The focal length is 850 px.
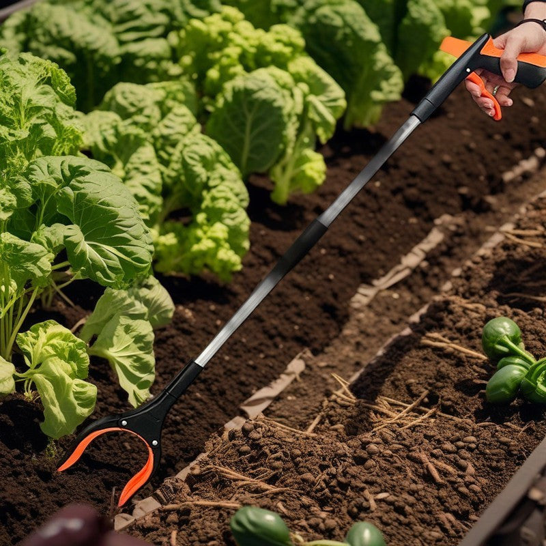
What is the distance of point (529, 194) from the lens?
16.9ft

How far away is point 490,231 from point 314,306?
4.05 ft

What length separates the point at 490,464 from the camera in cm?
313

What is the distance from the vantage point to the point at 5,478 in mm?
3170

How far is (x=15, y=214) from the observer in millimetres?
3268

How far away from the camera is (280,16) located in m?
4.98

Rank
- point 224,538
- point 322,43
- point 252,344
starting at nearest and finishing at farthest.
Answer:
point 224,538 < point 252,344 < point 322,43

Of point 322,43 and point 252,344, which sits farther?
point 322,43

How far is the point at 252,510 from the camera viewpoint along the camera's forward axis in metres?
2.62

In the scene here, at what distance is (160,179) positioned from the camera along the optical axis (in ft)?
12.9

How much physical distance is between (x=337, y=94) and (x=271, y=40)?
46 centimetres

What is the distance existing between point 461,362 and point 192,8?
249cm

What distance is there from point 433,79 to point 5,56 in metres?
3.01

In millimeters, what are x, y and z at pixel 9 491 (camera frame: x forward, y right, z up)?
(3133, -973, -807)

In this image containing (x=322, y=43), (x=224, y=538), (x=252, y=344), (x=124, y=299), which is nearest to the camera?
(x=224, y=538)

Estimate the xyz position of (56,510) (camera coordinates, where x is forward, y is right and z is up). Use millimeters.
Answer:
(3150, -806, -885)

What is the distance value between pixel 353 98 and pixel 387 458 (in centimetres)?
263

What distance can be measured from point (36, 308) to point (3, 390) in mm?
746

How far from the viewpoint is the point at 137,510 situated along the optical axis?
329 cm

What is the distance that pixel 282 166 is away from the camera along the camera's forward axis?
15.6ft

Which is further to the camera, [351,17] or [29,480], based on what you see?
[351,17]

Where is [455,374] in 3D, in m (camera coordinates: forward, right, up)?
(3.64, 0.79, -0.44)

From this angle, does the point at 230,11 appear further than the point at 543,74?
Yes
